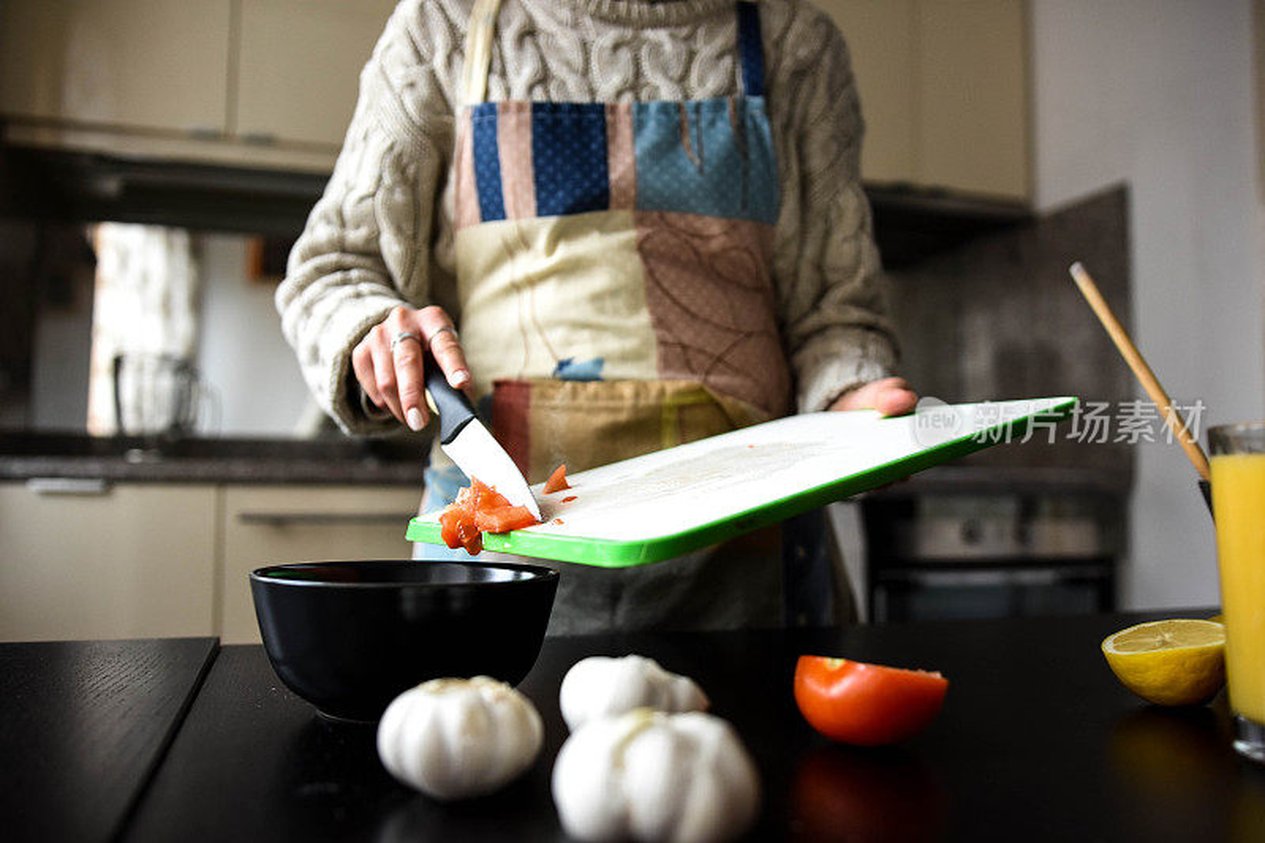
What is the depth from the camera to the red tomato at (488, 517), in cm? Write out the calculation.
Edges: (461, 488), (526, 527)
Real size parallel to the image plane ≈ 4.3 cm
Apparent size = √((526 − 461)² + (527 − 488)²) = 76 px
Focal length ≈ 980 px
Depth = focal length × real size / apparent size = 980 × 4.3 / 76 = 55.4 cm
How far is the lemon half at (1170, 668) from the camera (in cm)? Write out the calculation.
Edges: (1103, 656), (1225, 657)
Real size parallel to the image plane ≈ 6.2 cm
Apparent size = √((1225 − 1103)² + (657 − 656)²) = 122 px
Depth = focal length × real size / apparent size = 980 × 6.2 / 122 = 49.8 cm
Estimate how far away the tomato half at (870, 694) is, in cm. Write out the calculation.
Edges: (793, 684), (942, 705)
Real size parallel to the image plane ≈ 6.4 cm
Apparent size = √((942 − 793)² + (705 − 684)²) = 150 px
Depth = focal length × real size / apparent size = 980 × 6.4 / 150 = 41.8 cm
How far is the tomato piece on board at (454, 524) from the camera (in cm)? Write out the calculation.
Edges: (453, 504), (450, 548)
Real size parallel to the image plane ≈ 2.5 cm
Apparent size = √((453 − 450)² + (548 − 504)²) = 44 px
Depth = focal length × real size / apparent size = 980 × 2.5 / 44 = 55.7 cm
